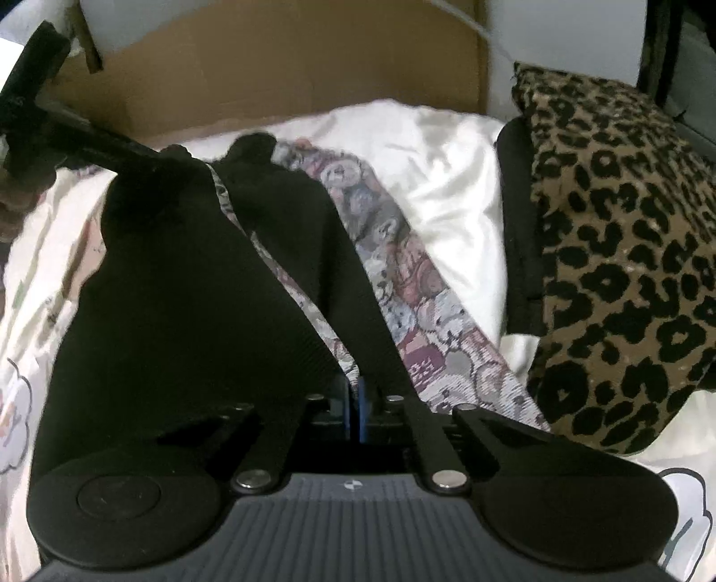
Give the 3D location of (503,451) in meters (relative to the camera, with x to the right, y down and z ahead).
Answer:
(0.033, 0.033, 0.064)

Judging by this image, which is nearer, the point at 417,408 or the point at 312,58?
the point at 417,408

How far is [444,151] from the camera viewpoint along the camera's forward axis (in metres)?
0.269

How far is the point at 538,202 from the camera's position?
6.37 inches

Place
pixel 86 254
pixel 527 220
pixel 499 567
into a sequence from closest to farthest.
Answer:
pixel 499 567 < pixel 527 220 < pixel 86 254

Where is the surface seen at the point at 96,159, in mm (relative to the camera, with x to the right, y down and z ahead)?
(-155, -87, 138)

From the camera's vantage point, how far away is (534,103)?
0.182 m

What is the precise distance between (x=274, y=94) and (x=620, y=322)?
469 millimetres

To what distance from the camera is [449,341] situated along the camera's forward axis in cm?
16.5

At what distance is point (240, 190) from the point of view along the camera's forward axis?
0.247m

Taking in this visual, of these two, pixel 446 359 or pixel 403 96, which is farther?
pixel 403 96

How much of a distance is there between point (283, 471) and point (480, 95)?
15.99 inches

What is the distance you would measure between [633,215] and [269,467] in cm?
19.9

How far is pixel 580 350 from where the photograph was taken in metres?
0.128

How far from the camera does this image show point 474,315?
17.6 centimetres

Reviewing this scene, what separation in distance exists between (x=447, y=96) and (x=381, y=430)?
366 mm

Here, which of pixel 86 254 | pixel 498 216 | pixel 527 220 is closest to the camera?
pixel 527 220

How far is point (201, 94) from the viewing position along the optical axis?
0.427 metres

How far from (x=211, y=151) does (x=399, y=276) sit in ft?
1.084

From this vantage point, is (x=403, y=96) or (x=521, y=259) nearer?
(x=521, y=259)

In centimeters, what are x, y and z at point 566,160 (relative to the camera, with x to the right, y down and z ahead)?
(11.5, -7.9, 14.3)

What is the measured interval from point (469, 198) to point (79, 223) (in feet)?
1.658

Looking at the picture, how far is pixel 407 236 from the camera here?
0.676 ft
